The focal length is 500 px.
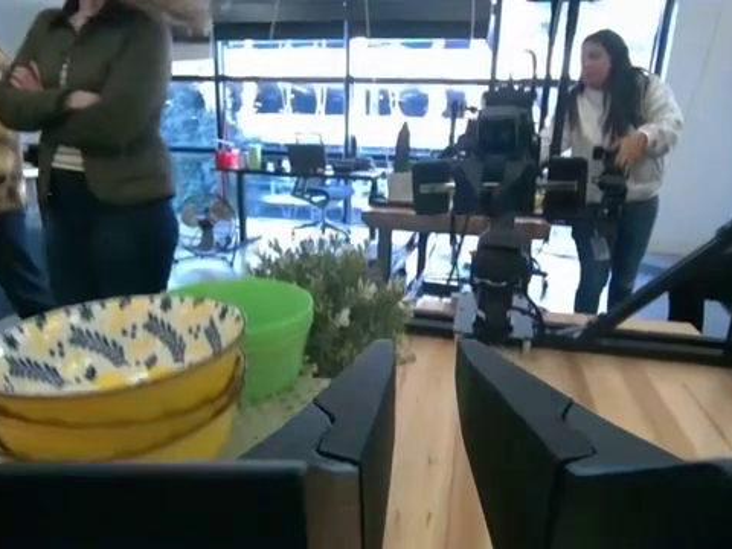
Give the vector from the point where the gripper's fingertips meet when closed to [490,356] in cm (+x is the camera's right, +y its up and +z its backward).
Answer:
(1.0, 0.4, 1.5)

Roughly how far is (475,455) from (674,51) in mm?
4235

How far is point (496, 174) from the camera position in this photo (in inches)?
21.00

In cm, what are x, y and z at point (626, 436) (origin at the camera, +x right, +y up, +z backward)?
(3.4, -2.1, -6.3)

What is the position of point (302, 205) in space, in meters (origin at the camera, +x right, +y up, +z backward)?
(-0.564, 0.623, -4.478)

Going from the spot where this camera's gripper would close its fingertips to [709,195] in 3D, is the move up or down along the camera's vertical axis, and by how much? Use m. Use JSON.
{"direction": "up", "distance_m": 0.591}

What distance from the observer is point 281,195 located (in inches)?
177.40

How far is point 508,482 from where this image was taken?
0.074 m

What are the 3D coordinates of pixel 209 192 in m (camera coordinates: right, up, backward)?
(-1.447, 0.757, -4.646)

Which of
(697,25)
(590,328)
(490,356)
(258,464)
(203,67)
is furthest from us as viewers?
(203,67)

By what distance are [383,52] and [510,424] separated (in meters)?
4.406

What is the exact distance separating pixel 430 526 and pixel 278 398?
182 millimetres

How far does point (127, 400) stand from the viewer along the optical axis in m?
0.192

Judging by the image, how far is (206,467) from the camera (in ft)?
0.117

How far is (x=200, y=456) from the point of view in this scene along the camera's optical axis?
22.6cm

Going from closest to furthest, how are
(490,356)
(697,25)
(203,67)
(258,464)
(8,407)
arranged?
(258,464)
(490,356)
(8,407)
(697,25)
(203,67)

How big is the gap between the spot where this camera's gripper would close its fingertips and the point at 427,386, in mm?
554

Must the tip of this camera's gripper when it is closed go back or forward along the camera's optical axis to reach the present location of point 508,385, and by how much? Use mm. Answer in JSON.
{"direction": "back", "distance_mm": 28}

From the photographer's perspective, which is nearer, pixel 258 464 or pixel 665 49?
pixel 258 464

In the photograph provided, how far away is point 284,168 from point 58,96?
3.308 metres

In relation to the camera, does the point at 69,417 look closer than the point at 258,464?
No

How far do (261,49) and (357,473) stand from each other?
4.742 metres

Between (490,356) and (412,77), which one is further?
(412,77)

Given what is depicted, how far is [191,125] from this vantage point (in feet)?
15.047

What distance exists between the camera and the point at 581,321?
85.3 cm

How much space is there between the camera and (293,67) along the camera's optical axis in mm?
4246

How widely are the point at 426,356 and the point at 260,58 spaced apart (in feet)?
13.795
